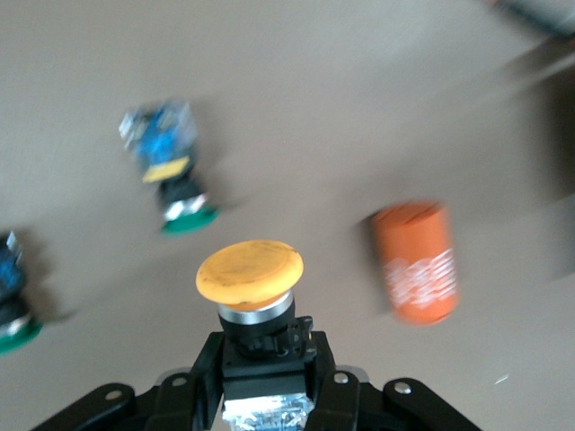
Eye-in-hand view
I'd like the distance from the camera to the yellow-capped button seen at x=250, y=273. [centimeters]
That's 11.8 cm.
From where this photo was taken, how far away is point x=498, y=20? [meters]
0.230 m from the camera.
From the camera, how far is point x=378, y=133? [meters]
0.246 m.
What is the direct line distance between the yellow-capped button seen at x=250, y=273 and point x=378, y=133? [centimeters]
Just about 16.8 cm.
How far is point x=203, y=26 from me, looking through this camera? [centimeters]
Depth: 21.6 cm.
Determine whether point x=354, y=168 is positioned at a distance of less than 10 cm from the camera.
no
